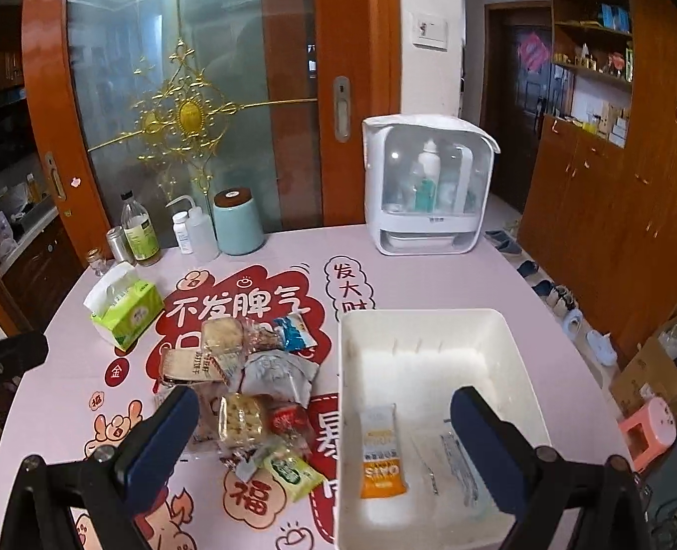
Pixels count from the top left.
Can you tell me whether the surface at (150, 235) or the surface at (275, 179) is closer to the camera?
the surface at (150, 235)
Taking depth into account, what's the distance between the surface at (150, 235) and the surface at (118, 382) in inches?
roughly 15.2 inches
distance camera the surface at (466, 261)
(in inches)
roughly 26.4 inches
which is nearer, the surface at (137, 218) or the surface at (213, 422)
the surface at (213, 422)
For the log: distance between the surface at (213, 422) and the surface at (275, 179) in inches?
roughly 23.8 inches
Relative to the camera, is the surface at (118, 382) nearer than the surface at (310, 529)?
no
